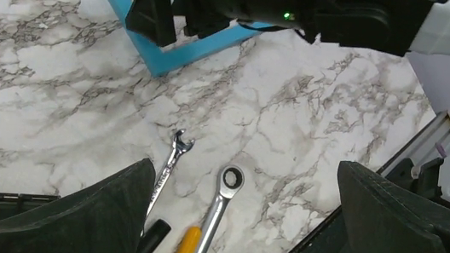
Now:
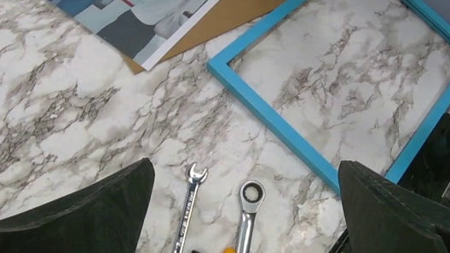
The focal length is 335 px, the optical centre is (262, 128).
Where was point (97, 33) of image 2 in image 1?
out of view
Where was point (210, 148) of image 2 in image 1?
[202, 120]
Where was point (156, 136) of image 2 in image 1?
[151, 89]
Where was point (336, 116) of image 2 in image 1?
[322, 129]
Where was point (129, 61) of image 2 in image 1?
hidden
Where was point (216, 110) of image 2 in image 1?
[218, 84]
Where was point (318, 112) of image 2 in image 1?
[308, 120]
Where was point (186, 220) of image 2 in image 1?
[159, 186]
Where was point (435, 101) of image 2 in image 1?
[402, 145]
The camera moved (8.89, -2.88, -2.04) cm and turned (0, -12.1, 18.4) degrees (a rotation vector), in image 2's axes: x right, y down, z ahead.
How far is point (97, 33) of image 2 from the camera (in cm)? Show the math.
Same point in image 1: out of view, so can't triangulate
Depth by eye ~ 49.6 cm
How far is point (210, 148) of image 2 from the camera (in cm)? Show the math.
Same point in image 1: (202, 120)
Lens distortion: small
Corrected for the turn = (202, 120) rotated by (0, 12.1, -18.4) degrees = (273, 128)
Shift in x = 273 - 210 = 63 px
Pixels from centre = 273 - 262 = 11 px
Depth = (focal length * move right - pixels from centre * move ahead) / shift = (335 * 8.89 - 11 * (-2.04)) / 63 = (2978.15 - (-22.44)) / 63 = 3000.59 / 63 = 47.6 cm
